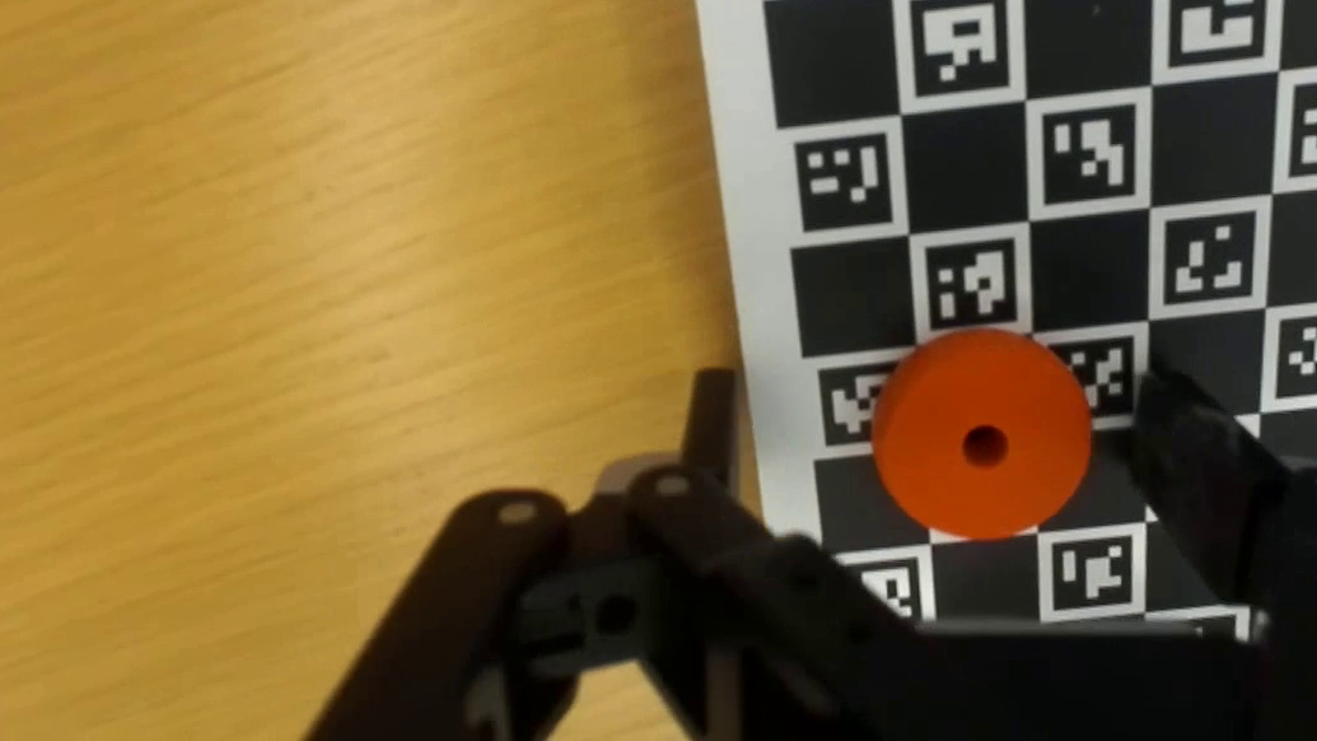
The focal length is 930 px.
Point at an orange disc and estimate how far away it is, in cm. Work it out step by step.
Pixel: (984, 493)
Edge pixels: (872, 434), (1091, 434)
Size in the image = 1091 − 872 = 219 px
Real size ≈ 3.6 cm
Depth = focal length × real size / size in the image = 930 × 3.6 / 219 = 15.3 cm
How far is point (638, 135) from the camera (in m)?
0.17
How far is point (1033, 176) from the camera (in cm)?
15.3
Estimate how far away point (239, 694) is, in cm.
19.5
